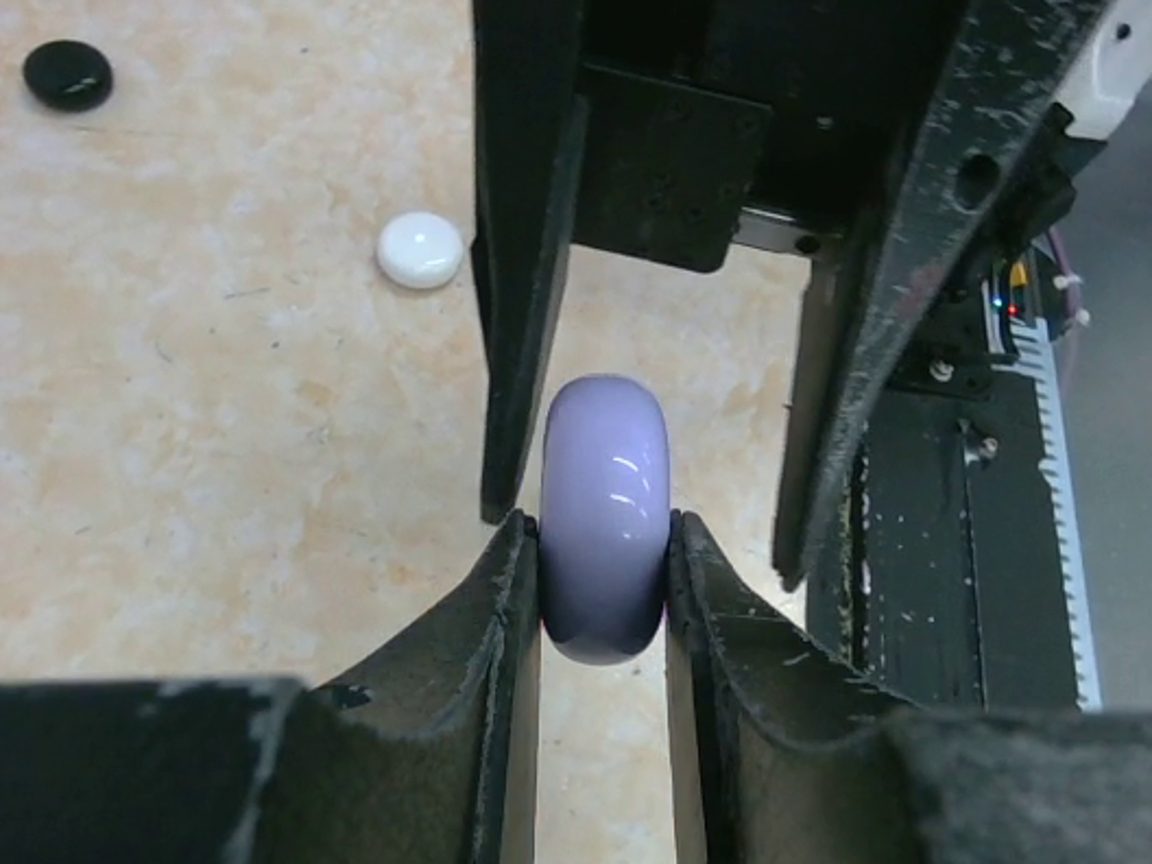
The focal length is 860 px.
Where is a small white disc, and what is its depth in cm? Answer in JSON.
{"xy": [422, 245], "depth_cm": 49.0}
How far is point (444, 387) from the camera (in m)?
0.473
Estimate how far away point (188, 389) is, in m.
0.448
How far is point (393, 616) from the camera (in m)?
0.410
